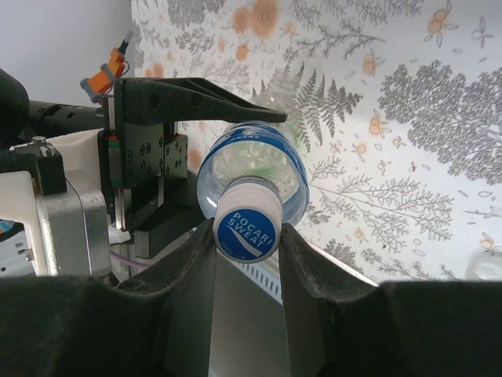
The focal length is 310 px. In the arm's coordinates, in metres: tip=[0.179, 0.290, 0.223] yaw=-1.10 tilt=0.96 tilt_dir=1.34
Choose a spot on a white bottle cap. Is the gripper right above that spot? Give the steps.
White bottle cap: at (248, 219)
Spot straight below the gripper: (295, 209)
Error right in the picture ≈ 0.016 m (measured parallel to the ground, though from here the point appears left of the landing spot)
Error up in the picture ≈ 0.013 m (measured parallel to the ground, though from here the point appears below the landing spot)
Picture right, in the arm's axes = (cos(yaw), sin(yaw)) = (cos(-1.10), sin(-1.10)) = (0.454, -0.891)
Picture up, in the arm's axes = (-sin(yaw), cos(yaw)) = (0.891, 0.454)
Move = error right × picture right + error up × picture up = 0.016 × (0.454, -0.891) + 0.013 × (0.891, 0.454) = (0.019, -0.008) m
Target = tip + move = (0.179, 0.290) + (0.019, -0.008) = (0.198, 0.282) m
Distance to move = √(0.019² + (-0.008)²) = 0.021 m
Lined up (within 0.02 m)? 0.021 ≥ 0.02, so no
